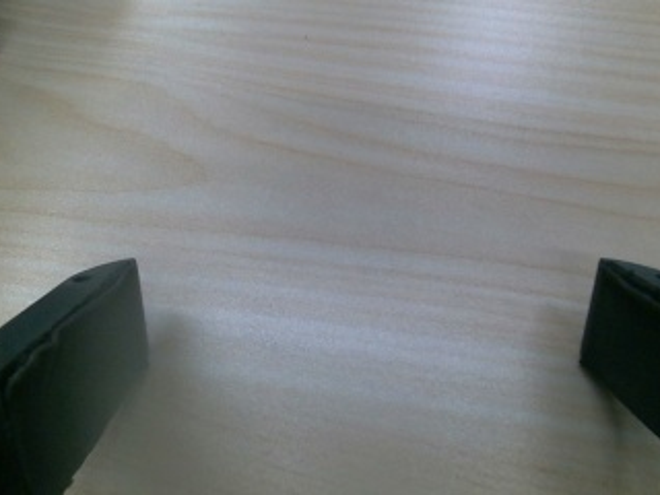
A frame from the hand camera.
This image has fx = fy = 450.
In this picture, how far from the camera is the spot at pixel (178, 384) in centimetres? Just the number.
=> 9.4
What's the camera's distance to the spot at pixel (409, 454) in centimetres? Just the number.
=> 8.9
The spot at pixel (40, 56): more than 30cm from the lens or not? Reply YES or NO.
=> NO.
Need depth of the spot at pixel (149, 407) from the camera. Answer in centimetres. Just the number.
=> 9.2
